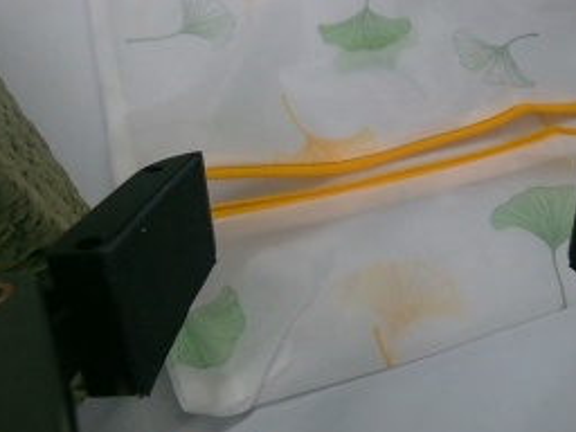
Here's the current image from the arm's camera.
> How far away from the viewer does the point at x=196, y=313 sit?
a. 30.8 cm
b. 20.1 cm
b. 20.1 cm
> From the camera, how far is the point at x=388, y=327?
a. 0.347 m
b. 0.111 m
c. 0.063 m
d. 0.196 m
d. 0.196 m
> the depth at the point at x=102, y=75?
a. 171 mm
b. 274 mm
b. 274 mm
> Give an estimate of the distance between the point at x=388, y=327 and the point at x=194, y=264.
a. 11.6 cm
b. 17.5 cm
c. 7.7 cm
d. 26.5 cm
a. 11.6 cm
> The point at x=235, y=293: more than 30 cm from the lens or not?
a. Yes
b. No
b. No
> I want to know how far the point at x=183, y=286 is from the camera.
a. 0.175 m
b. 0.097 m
b. 0.097 m
